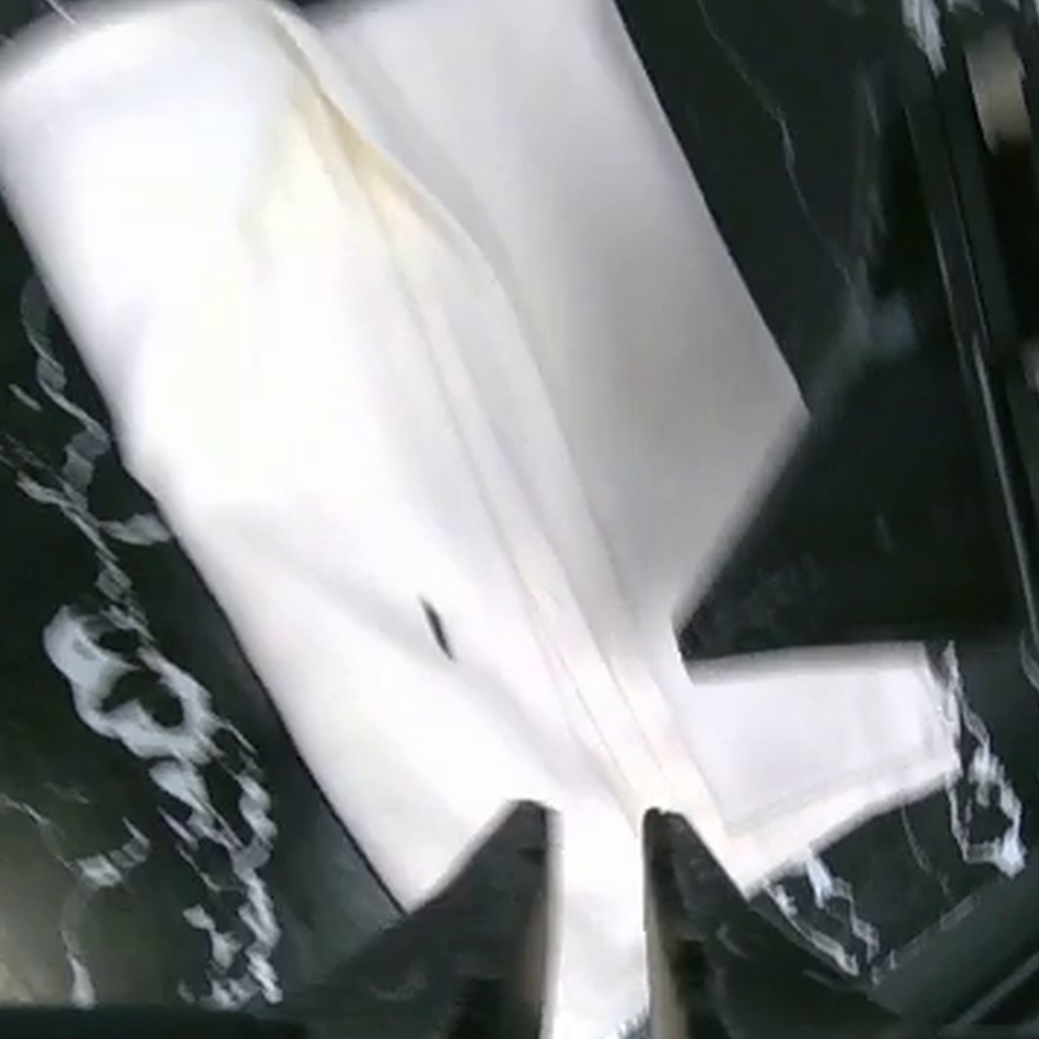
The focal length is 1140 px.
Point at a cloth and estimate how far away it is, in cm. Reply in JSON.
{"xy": [408, 309], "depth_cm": 27.9}
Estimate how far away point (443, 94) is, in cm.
28.5
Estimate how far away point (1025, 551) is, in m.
0.194
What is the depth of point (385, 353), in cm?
27.6
